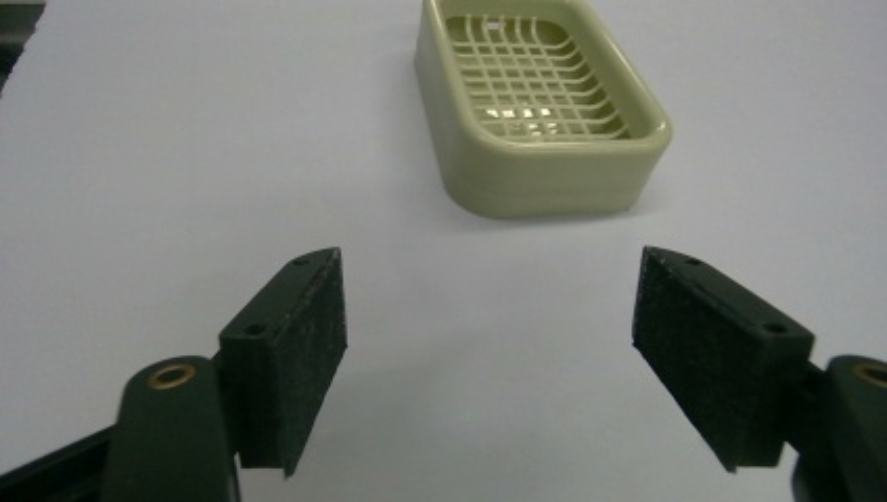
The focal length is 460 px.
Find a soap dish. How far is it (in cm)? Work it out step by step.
Location: (549, 126)
Edge pixels: (425, 108), (662, 108)
Size in the image = 662 − 425 = 237 px
Actual size ≈ 9.6 cm
Distance from the camera = focal length × actual size / size in the image = 460 × 9.6 / 237 = 18.6 cm
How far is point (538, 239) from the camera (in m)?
0.17
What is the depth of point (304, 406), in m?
0.08
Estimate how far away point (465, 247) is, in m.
0.17
